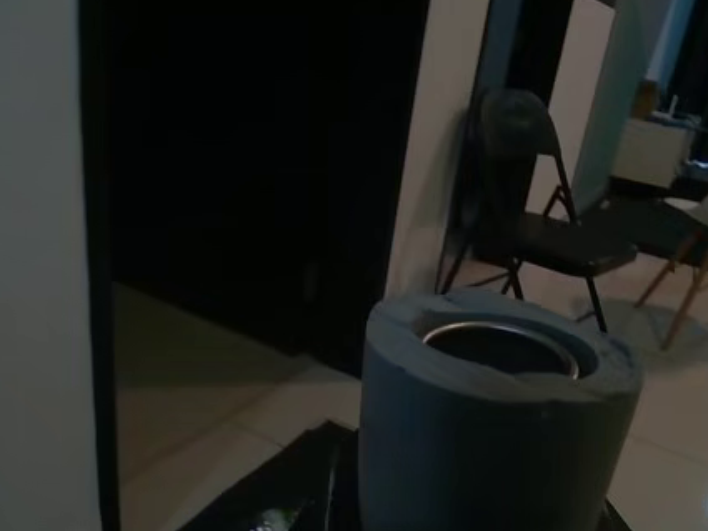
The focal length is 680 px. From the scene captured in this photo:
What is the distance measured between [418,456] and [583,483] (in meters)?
0.015

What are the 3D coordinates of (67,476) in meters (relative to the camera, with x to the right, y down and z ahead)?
(-0.348, 0.258, 0.812)

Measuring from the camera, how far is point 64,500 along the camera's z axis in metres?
0.817

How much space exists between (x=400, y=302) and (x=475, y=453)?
2.6cm

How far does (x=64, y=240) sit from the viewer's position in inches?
28.09

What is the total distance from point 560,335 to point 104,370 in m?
0.810

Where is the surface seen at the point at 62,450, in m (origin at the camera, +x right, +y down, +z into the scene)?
(-0.344, 0.220, 0.793)

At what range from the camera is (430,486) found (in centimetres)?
6.0

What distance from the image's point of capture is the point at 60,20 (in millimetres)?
635

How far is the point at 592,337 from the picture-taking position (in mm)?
74

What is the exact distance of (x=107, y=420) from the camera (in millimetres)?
837

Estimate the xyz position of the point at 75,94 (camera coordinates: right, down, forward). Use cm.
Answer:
(-27.1, -16.6, 67.2)

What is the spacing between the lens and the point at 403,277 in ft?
5.144

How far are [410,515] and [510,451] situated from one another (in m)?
0.012

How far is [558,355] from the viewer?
0.072m

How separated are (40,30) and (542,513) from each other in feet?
2.225

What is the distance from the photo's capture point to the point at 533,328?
0.251 ft
